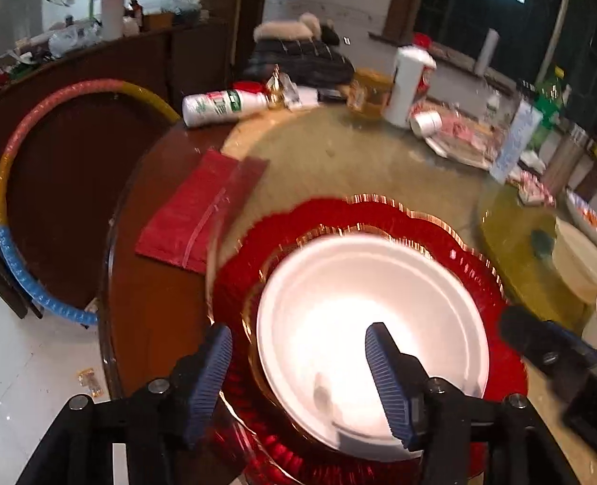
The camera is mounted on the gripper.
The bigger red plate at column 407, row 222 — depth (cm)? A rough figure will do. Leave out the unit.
22

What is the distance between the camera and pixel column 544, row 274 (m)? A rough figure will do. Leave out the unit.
0.30

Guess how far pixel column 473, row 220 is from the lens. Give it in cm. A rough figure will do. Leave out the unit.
37

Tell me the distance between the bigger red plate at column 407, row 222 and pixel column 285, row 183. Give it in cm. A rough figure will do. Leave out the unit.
17

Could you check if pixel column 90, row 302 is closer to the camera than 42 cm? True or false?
false

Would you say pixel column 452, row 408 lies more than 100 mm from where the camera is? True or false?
false

